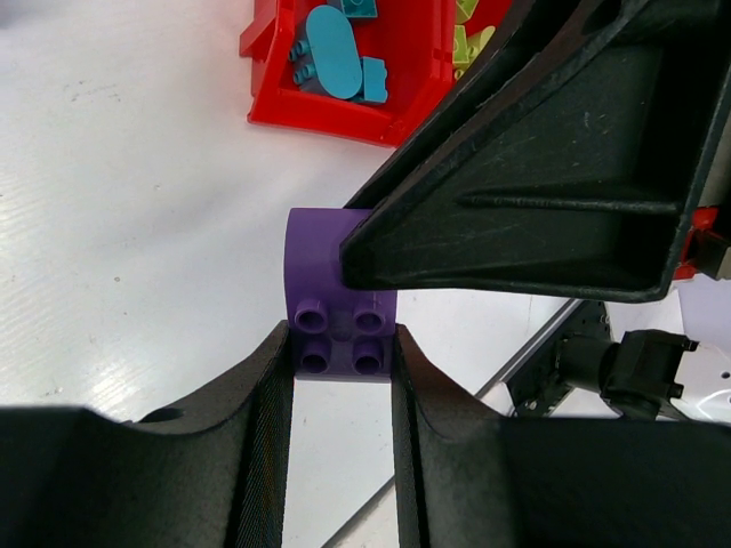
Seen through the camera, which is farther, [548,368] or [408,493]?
[548,368]

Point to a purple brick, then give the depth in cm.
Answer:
[315,274], 12.5 cm

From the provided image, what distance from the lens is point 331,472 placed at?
0.381m

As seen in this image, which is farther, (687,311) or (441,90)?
(687,311)

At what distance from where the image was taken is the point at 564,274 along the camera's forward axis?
0.371 ft

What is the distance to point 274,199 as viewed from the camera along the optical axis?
0.333 m

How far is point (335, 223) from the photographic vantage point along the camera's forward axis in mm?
125

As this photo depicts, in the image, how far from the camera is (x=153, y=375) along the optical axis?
0.297m

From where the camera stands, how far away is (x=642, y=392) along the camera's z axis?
42.3 centimetres

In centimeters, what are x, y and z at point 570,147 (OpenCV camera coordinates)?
(4.7, -2.9, 10.1)

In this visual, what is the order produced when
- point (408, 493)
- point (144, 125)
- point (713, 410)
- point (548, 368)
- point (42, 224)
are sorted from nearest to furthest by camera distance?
point (408, 493)
point (42, 224)
point (144, 125)
point (713, 410)
point (548, 368)

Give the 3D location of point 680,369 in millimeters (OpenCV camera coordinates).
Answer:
(293, 86, 409)

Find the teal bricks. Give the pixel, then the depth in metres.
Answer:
(331, 46), 0.311 metres

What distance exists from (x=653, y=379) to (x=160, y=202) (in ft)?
1.482

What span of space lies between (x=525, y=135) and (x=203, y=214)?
254mm

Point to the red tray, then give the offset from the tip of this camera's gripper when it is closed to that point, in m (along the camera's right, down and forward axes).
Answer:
[326,114], offset (-0.021, -0.131, 0.162)

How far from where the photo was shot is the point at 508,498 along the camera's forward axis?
1.80 inches

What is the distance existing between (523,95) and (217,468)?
9.0cm

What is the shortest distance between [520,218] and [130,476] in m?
0.096

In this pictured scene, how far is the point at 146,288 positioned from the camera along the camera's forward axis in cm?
29.0
